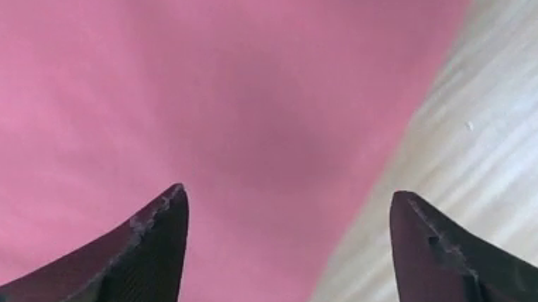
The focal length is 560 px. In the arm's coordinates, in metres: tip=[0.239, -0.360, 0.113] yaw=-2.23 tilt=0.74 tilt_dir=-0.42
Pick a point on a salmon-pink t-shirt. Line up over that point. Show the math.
Salmon-pink t-shirt: pixel (178, 47)
Spot straight below the gripper: (343, 141)
Gap right in the image ~ -0.072 m
Gap up in the image ~ 0.041 m
Image right, in the arm's axes = (cos(yaw), sin(yaw)) = (cos(-2.23), sin(-2.23)) = (-0.612, -0.790)
Image up, in the arm's axes = (-sin(yaw), cos(yaw)) = (0.790, -0.612)
Move = gap right * image right + gap up * image up = -0.072 * (-0.612, -0.790) + 0.041 * (0.790, -0.612) = (0.076, 0.032) m
New position = tip + move = (0.239, -0.360) + (0.076, 0.032) = (0.315, -0.328) m
Length of the move = sqrt(0.076**2 + 0.032**2) = 0.082 m
Already lined up (within 0.02 m)? 0.082 >= 0.02, so no
